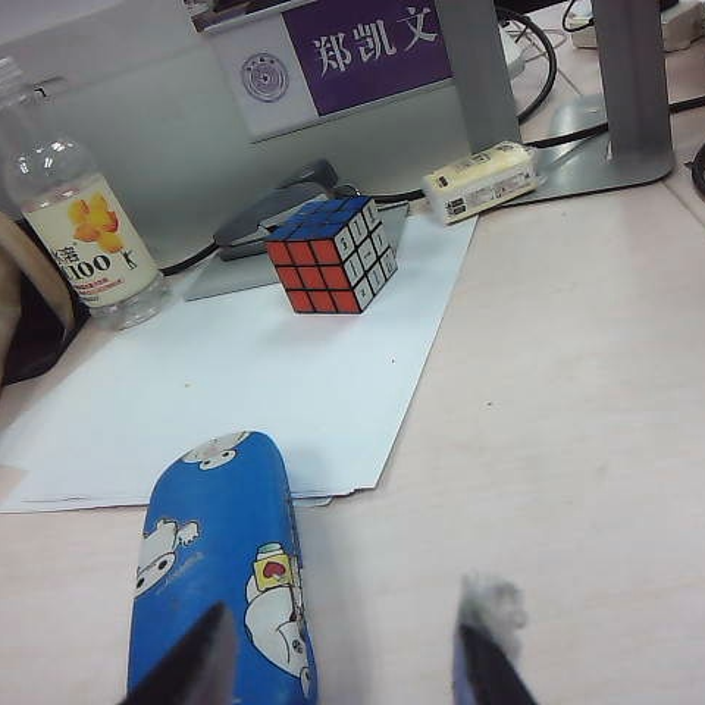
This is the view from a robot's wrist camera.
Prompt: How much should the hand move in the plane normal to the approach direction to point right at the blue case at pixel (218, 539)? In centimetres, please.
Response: left 6.5 cm, down 11.3 cm

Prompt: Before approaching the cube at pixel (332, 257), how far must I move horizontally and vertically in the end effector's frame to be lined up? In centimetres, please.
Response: left 4.4 cm, down 8.8 cm

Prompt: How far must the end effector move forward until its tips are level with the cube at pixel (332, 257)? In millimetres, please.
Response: 326 mm

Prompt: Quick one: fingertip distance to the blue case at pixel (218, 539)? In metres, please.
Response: 0.175 m

